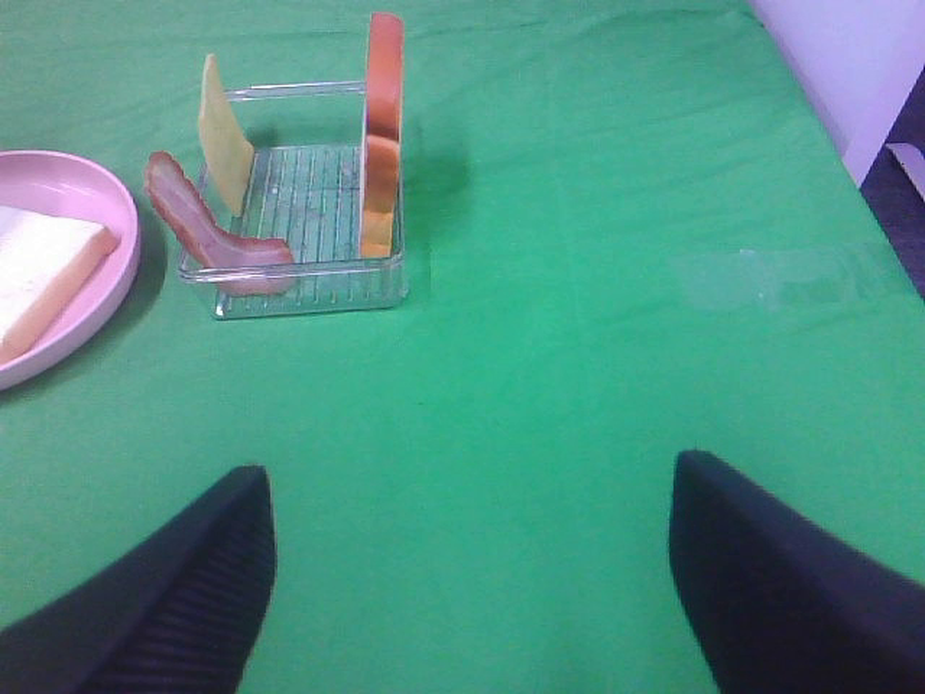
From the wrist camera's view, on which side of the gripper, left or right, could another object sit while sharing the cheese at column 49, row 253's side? Left
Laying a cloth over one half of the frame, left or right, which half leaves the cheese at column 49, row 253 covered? Left
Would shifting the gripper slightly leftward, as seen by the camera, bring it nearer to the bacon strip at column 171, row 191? Yes
